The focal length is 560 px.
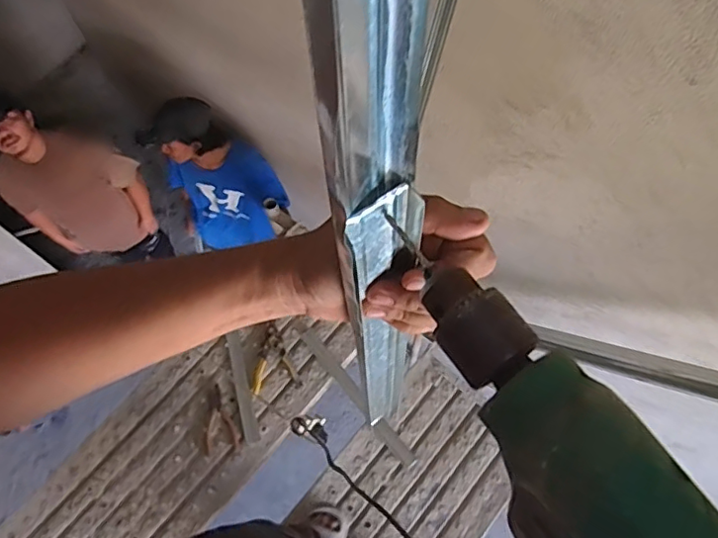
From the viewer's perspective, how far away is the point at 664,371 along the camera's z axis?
1.657 meters

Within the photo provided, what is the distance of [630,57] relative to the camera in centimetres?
100.1

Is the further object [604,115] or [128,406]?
[128,406]

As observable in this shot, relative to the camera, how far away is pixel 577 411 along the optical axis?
0.186 m

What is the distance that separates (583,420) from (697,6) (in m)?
0.927

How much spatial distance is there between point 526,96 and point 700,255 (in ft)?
1.841

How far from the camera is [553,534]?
7.67 inches

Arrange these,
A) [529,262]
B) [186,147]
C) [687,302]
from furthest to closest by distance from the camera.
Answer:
[186,147]
[529,262]
[687,302]

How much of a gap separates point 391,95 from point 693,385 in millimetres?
1732

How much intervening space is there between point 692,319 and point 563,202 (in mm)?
488

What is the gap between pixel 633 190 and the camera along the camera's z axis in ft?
4.149

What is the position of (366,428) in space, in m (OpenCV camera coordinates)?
(0.020, 0.427, 1.510)

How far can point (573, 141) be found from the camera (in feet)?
4.011

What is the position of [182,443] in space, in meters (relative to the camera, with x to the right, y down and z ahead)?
(-0.474, 0.469, 1.517)

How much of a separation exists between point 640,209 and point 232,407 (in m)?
1.141

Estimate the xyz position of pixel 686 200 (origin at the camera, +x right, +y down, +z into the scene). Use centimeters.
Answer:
(70.0, -14.7, 120.7)

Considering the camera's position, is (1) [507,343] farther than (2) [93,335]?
No

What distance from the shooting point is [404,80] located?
194mm

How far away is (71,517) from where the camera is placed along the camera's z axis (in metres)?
1.473

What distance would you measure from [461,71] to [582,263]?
64.7 cm

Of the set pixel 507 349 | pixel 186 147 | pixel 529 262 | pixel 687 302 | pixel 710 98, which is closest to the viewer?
pixel 507 349

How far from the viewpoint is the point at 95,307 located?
0.346m

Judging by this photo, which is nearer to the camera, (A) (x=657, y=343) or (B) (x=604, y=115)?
(B) (x=604, y=115)
